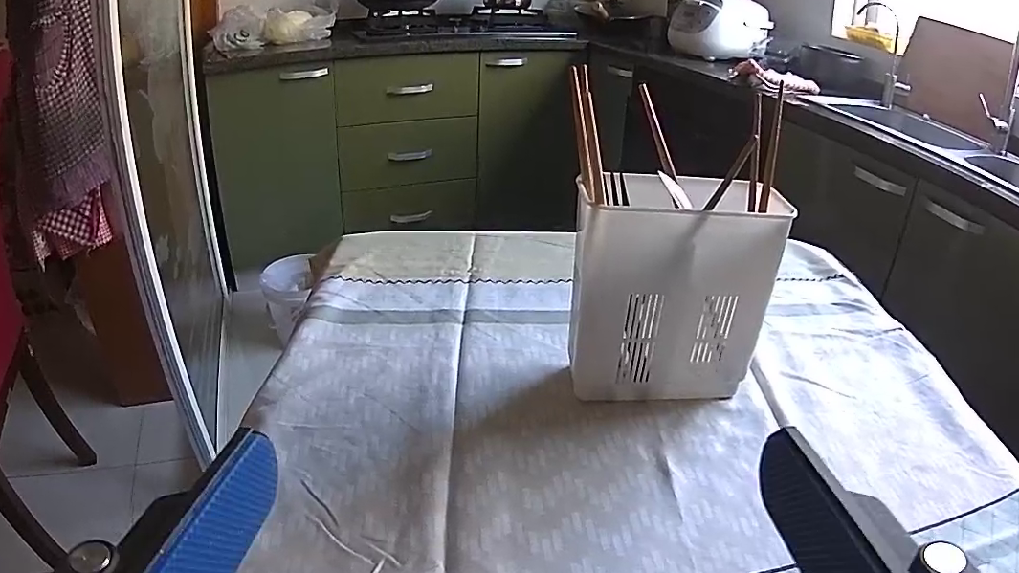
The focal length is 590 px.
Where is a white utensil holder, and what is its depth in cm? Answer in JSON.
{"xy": [673, 290], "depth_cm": 38.0}
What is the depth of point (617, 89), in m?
1.814
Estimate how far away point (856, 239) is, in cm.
106.3
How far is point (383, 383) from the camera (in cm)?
43.9
